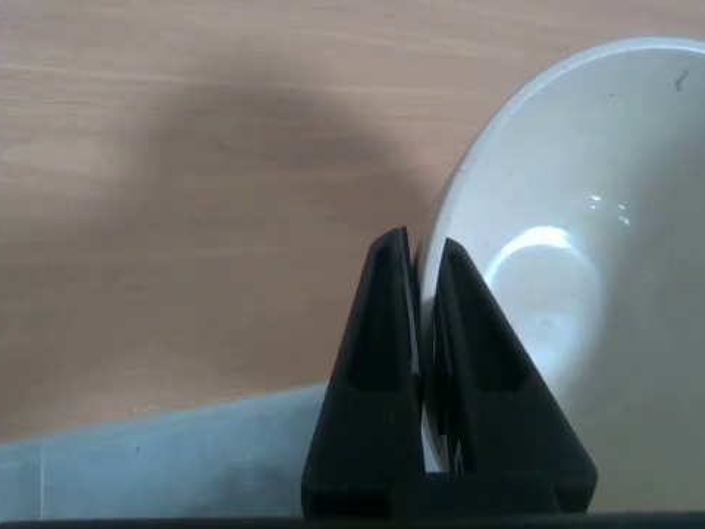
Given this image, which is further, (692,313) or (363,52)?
(363,52)

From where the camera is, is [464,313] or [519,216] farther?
[519,216]

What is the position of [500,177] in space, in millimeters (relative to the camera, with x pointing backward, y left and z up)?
(-143, -45, 27)

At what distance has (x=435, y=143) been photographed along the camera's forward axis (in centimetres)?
24.0

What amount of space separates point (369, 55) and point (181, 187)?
4.95 inches

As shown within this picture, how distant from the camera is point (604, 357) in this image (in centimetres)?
16.7

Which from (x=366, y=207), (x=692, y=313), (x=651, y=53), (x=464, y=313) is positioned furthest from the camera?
(x=366, y=207)

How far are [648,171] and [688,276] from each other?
0.131ft

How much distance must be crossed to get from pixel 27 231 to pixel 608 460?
208 mm

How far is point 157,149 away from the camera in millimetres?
191

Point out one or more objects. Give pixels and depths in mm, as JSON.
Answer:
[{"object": "bowl", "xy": [677, 265], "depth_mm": 160}]

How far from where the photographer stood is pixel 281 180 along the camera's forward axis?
203 millimetres

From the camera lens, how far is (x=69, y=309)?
166mm

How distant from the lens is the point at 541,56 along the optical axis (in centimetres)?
30.3

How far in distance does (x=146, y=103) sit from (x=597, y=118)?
0.168m

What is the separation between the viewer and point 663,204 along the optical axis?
6.22 inches

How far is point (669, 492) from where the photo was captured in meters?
0.139

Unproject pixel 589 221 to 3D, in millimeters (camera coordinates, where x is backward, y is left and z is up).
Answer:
(-165, -84, 15)
